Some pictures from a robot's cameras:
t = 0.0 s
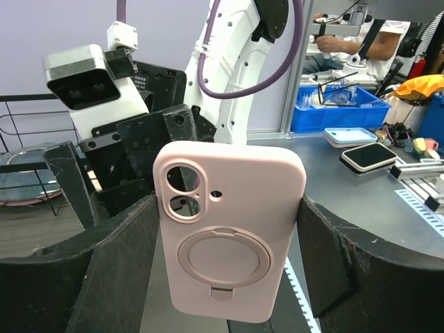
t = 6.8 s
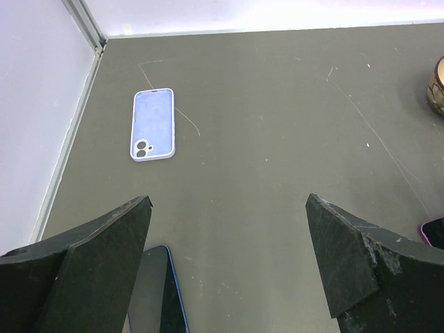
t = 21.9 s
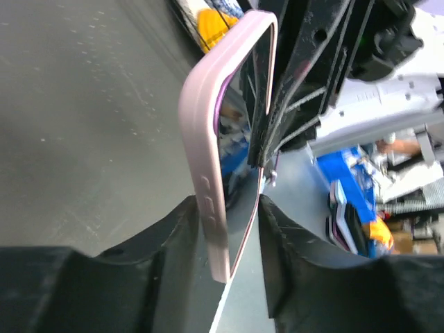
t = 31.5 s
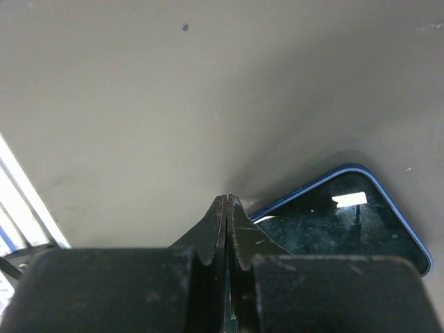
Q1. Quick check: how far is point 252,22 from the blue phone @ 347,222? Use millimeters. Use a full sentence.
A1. Going straight from point 252,22 to the blue phone @ 347,222 covers 106 mm.

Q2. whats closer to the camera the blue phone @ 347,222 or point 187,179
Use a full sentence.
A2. Measured from the camera, the closer of the blue phone @ 347,222 and point 187,179 is the blue phone @ 347,222.

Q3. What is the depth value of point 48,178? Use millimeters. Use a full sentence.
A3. Point 48,178 is at a depth of 195 mm.

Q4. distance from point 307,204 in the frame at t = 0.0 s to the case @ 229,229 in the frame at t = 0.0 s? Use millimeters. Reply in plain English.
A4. Straight-line distance, point 307,204 in the frame at t = 0.0 s to the case @ 229,229 in the frame at t = 0.0 s: 45 mm.

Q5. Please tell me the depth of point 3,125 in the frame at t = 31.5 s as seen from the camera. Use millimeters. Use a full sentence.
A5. Point 3,125 in the frame at t = 31.5 s lies at roughly 187 mm from the camera.

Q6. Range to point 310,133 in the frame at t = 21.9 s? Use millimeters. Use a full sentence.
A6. Point 310,133 in the frame at t = 21.9 s has a depth from the camera of 472 mm.

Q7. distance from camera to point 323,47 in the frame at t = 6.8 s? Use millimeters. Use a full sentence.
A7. From where the picture was taken, point 323,47 in the frame at t = 6.8 s is about 559 mm away.

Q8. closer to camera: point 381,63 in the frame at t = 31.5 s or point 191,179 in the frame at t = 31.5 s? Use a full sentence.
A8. Out of point 381,63 in the frame at t = 31.5 s and point 191,179 in the frame at t = 31.5 s, closest to the camera is point 381,63 in the frame at t = 31.5 s.

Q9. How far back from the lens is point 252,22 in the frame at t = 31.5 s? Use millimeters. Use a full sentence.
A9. From where the picture was taken, point 252,22 in the frame at t = 31.5 s is about 121 mm away.

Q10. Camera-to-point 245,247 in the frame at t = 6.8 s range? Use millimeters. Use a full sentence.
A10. Point 245,247 in the frame at t = 6.8 s is at a depth of 382 mm.

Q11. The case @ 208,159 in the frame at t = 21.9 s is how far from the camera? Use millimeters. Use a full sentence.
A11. The case @ 208,159 in the frame at t = 21.9 s appears at a camera distance of 80 mm.

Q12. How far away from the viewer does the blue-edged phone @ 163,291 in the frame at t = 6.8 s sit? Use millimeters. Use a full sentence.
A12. The distance between the lens and the blue-edged phone @ 163,291 in the frame at t = 6.8 s is 356 mm.

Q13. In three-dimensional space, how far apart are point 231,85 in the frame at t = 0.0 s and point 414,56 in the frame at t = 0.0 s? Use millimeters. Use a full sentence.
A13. Point 414,56 in the frame at t = 0.0 s lies at a distance from point 231,85 in the frame at t = 0.0 s of about 4543 mm.

